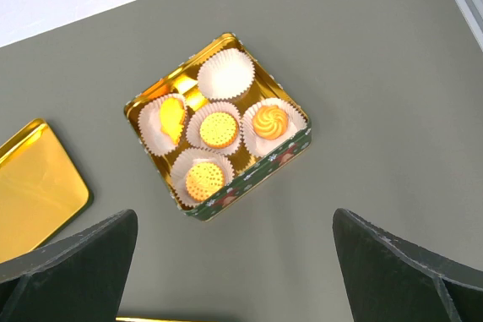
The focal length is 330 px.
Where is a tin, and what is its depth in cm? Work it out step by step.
Position in the image: (251, 182)
Edges: (157, 169), (276, 83)
Apparent size = sqrt((276 - 157)**2 + (169 - 83)**2) = 147 px
Physical size ~ 17.6 cm
Distance = focal length * physical size / apparent size = 330 * 17.6 / 147 = 39.5 cm
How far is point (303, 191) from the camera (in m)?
0.380
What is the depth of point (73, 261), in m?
0.093
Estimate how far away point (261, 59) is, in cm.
45.0
